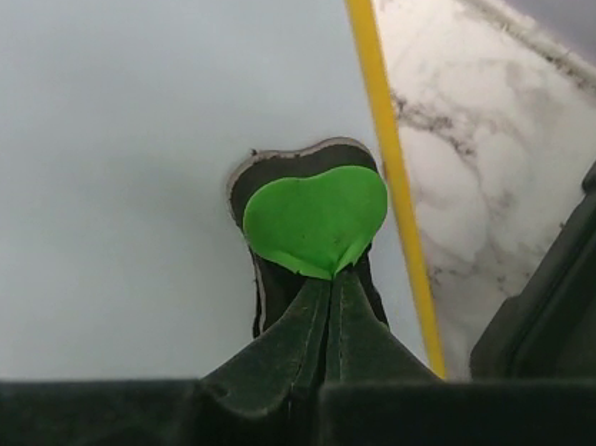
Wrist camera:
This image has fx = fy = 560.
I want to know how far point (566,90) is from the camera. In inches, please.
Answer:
Maybe 12.2 inches.
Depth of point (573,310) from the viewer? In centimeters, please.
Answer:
It's roughly 17.3 centimeters from the lens.
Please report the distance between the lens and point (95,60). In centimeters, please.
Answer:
Somewhere near 12.7 centimeters.
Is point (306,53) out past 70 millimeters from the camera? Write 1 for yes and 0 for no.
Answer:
1
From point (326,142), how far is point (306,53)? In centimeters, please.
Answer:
Somewhere around 2.2 centimeters.
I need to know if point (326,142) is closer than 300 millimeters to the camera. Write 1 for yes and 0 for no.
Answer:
1
